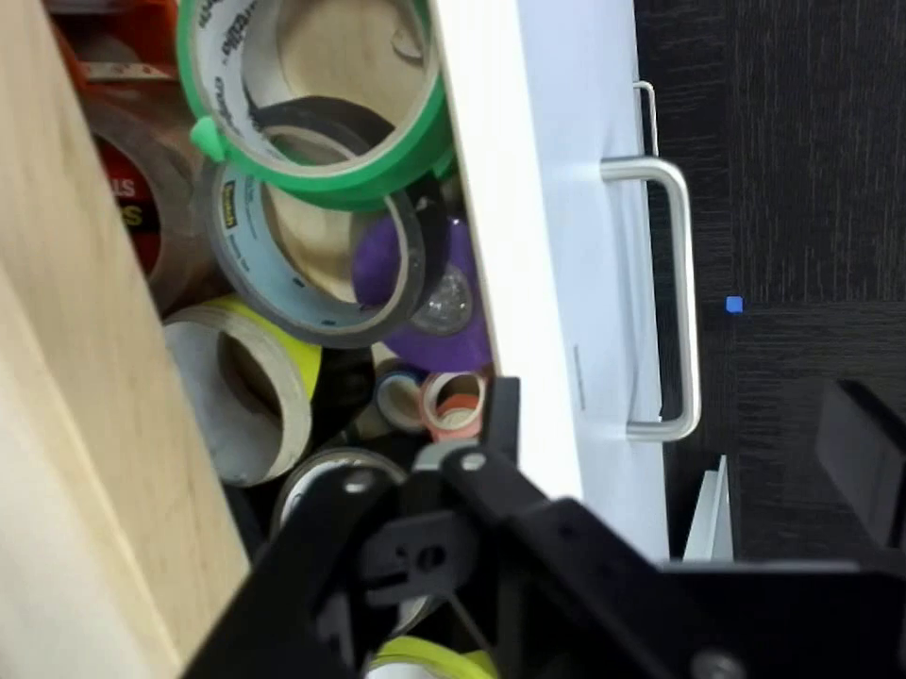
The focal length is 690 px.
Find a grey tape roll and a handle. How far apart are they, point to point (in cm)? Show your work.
Grey tape roll: pixel (133, 124), depth ≈ 27.9 cm
Handle: pixel (645, 168), depth ≈ 22.8 cm
Gap in the image plane ≈ 20.1 cm
Depth gap = 27.9 - 22.8 = 5.1 cm
Total distance = √(gap in the image plane² + depth gap²) = √(20.1² + 5.1²) = 20.7 cm
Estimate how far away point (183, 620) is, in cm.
21.2
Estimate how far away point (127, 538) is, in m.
0.195
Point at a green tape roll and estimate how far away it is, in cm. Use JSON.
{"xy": [347, 185], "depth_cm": 21.8}
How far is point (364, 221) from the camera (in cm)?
29.9
